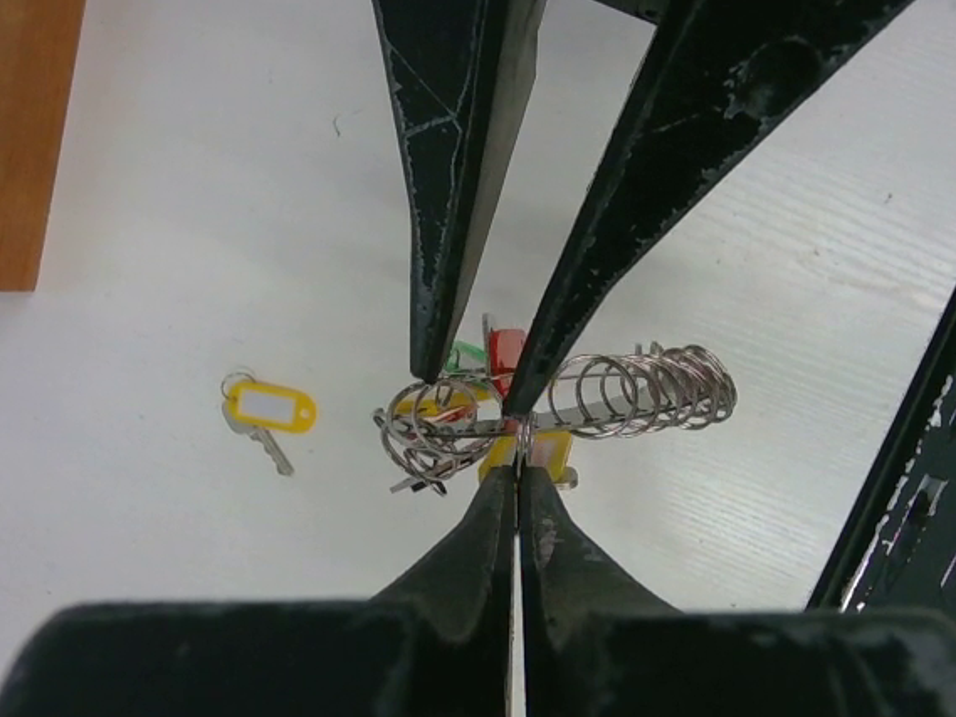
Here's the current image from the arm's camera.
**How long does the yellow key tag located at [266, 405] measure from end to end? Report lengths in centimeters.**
4.8 cm

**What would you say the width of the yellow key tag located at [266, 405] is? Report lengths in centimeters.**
2.3 cm

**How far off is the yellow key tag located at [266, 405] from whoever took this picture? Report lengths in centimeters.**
34.6 cm

